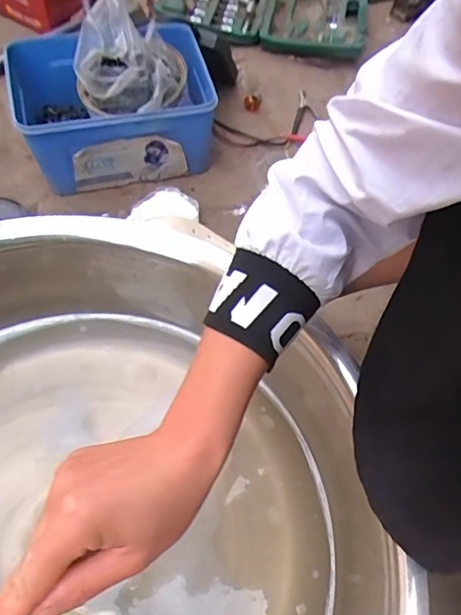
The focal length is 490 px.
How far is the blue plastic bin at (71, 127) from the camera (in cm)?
69.8
